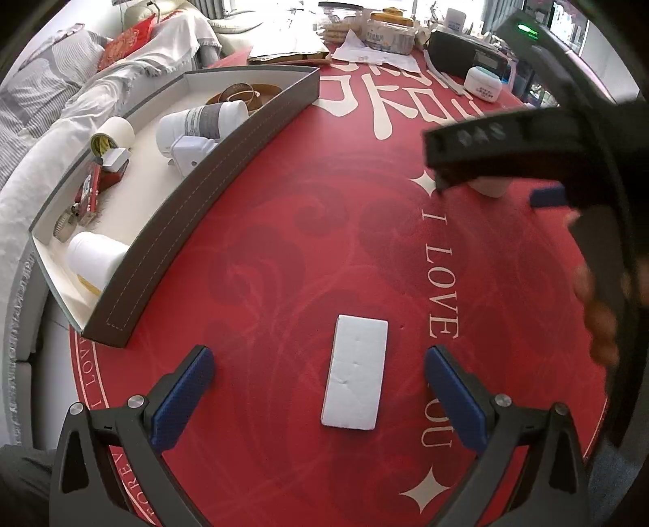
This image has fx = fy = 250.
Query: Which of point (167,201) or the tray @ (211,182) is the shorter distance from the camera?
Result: The nearer one is point (167,201).
